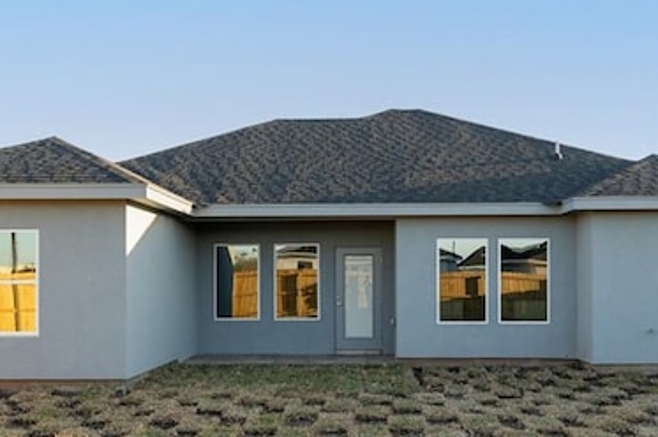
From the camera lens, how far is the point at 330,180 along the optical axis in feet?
38.6

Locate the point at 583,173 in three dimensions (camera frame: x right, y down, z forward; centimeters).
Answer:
(483, -84, 1142)

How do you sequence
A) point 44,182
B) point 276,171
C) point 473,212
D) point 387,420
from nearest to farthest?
point 387,420, point 44,182, point 473,212, point 276,171

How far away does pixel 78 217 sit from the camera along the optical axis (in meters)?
8.83

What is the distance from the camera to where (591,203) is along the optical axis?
946 centimetres

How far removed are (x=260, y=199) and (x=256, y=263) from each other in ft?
5.06

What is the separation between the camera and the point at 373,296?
38.7 feet

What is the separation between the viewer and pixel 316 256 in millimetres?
11896

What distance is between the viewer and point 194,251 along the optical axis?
11.9 meters

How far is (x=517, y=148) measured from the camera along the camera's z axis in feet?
42.5

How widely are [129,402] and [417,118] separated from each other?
33.1 feet

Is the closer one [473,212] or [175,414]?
[175,414]

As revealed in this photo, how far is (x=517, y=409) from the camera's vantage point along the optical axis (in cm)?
696

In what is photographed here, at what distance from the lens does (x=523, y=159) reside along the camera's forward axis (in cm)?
1232

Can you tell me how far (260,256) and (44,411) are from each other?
17.7 ft

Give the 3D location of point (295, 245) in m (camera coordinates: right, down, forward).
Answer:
(-0.64, 0.55, 11.94)

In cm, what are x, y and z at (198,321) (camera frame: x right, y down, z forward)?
(-255, 204, 1187)

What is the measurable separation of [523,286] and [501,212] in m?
1.36

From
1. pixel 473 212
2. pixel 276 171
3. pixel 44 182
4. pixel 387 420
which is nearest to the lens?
pixel 387 420

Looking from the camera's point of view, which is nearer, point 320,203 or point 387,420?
point 387,420

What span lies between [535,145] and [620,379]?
5918mm

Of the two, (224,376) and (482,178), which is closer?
(224,376)

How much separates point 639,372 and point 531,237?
2819mm
